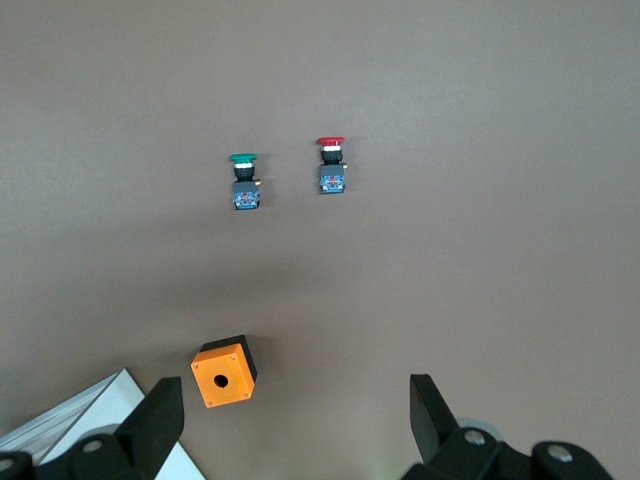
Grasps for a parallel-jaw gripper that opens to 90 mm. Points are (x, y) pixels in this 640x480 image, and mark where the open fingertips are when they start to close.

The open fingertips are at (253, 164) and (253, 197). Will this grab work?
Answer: No

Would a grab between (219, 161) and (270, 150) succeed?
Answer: Yes

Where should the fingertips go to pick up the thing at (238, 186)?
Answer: [[229, 181], [268, 181]]

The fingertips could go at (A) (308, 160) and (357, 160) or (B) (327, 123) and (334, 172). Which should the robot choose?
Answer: A

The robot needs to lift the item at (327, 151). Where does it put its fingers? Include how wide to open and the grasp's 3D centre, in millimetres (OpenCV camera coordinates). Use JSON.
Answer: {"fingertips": [[313, 166], [352, 164]], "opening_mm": 57, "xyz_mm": [15, -111, 563]}

